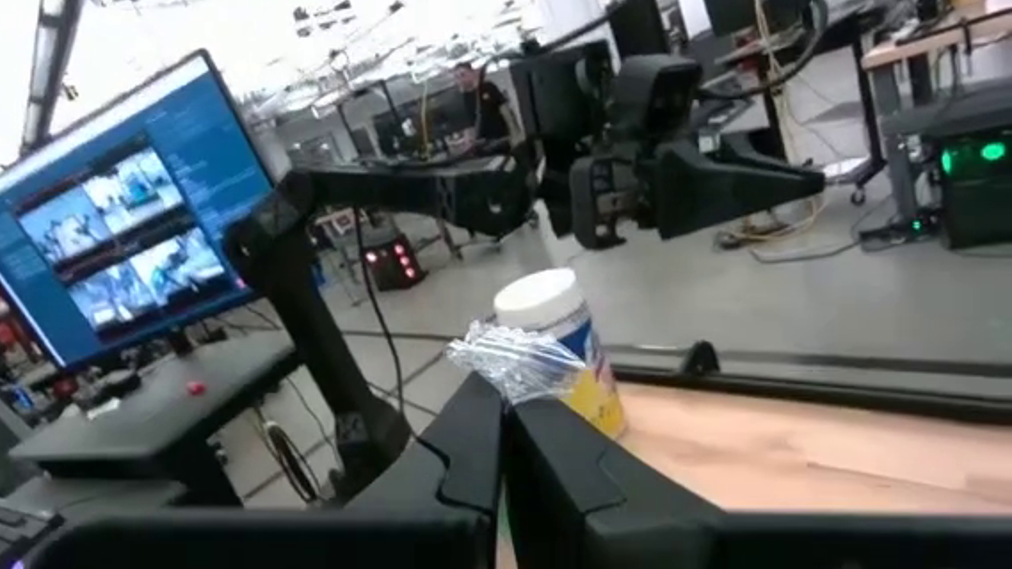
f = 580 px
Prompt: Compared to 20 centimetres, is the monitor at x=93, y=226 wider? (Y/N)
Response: Y

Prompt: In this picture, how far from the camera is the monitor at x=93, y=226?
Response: 111.5 centimetres

